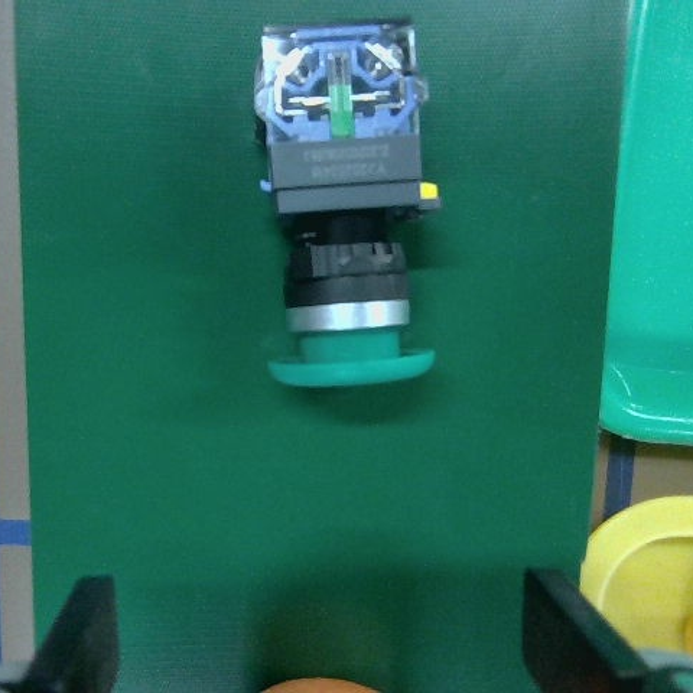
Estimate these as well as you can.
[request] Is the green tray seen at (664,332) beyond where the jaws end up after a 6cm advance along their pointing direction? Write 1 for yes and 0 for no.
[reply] 1
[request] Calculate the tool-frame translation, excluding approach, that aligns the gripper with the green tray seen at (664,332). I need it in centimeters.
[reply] Shift 13.1cm right and 5.6cm up.
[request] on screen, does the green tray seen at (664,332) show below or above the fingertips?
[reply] The green tray seen at (664,332) appears above the fingertips in the photo.
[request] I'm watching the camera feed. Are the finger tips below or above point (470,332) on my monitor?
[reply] In the camera image, the finger tips are below point (470,332).
